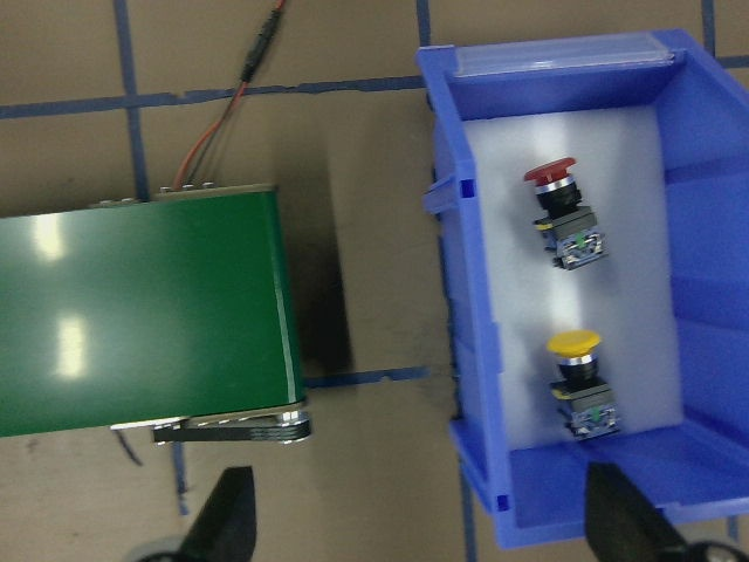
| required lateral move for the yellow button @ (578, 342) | right |
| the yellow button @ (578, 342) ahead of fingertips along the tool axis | 24.2 centimeters |
